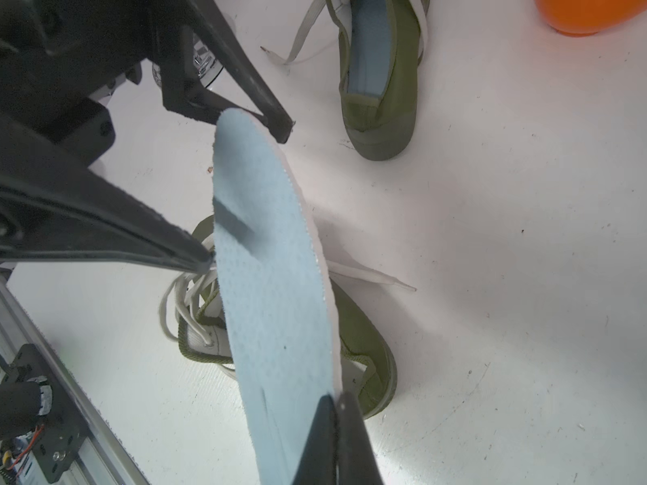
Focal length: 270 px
Depth reading at the spot at pixel [486, 18] (centimetres)? Digits only.
29.8

Estimate how far from the lens the spot at pixel [170, 371] is. Measure in centimetres. Digits only.
29.7

Depth to the spot at pixel [388, 20], please. Measure in centimetres. Digits only.
25.0

